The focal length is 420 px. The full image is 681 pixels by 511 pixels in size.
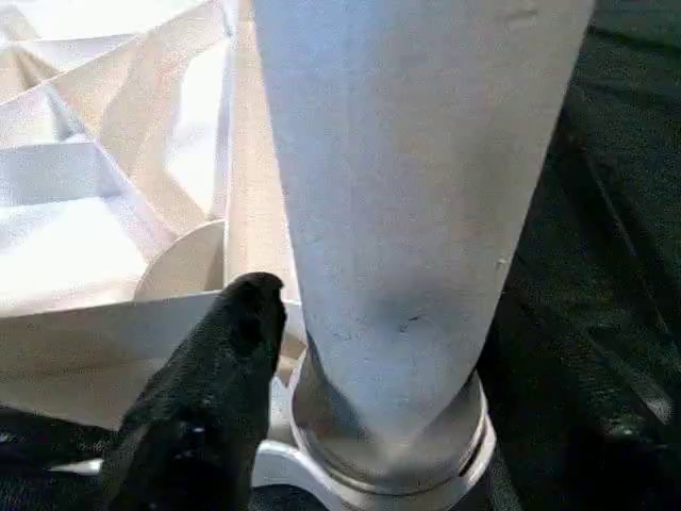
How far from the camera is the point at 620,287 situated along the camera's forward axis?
0.672 feet

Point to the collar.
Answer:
(388, 448)

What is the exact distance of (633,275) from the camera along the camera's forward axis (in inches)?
8.26

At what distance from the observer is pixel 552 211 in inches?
9.81
